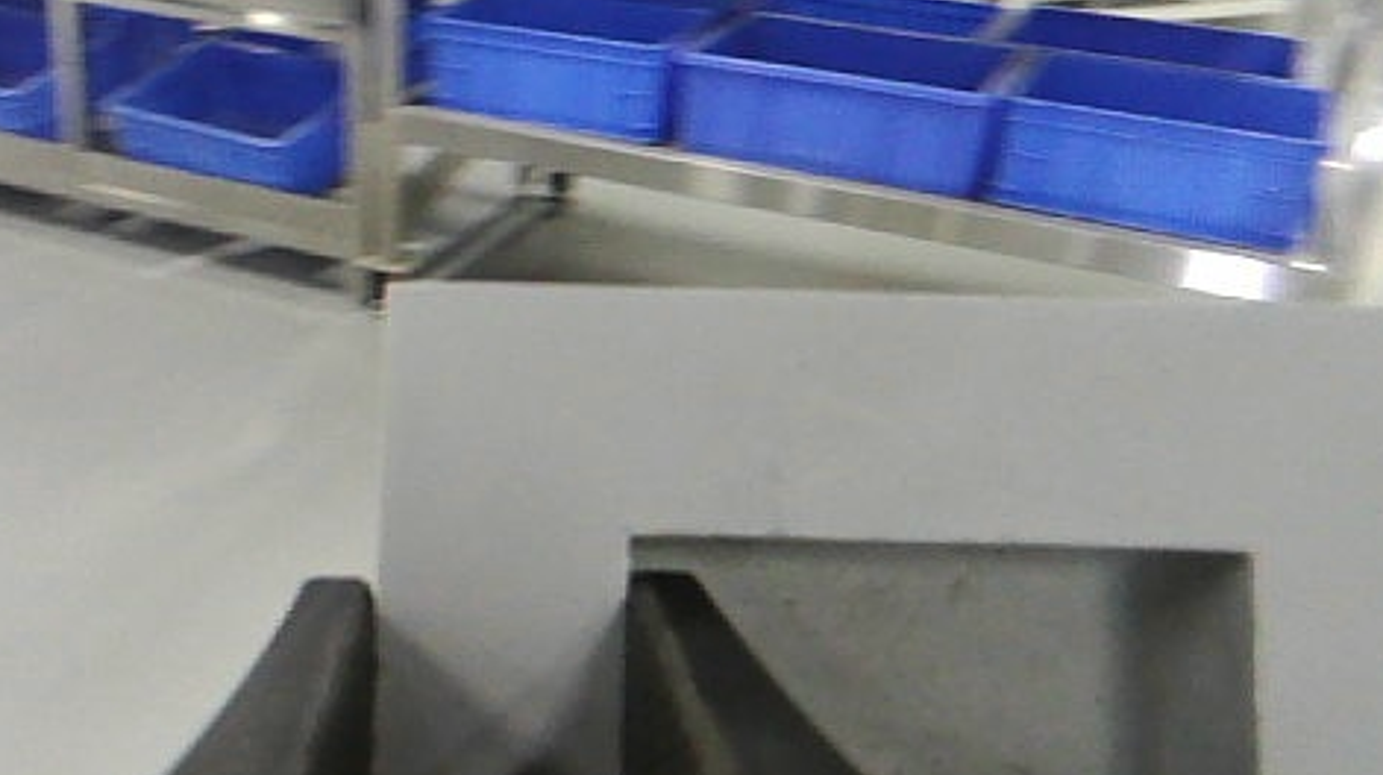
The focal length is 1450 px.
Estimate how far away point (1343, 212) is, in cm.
188.5
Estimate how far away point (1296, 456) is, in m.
0.12
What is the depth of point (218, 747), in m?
0.09
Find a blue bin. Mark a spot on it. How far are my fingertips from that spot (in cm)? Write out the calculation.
Where the fingertips would meet: pixel (505, 675), depth ≈ 12.0 cm
Blue bin: pixel (835, 101), depth ≈ 217.8 cm
Ahead = object depth - fingertip depth = 217.8 - 12.0 = 205.8 cm
Right of the fingertips ≈ 49.9 cm
Down from the fingertips ≈ -34.8 cm
Total distance = √(ahead² + right² + down²) = √(205.8² + 49.9² + (-34.8)²) = 214.6 cm
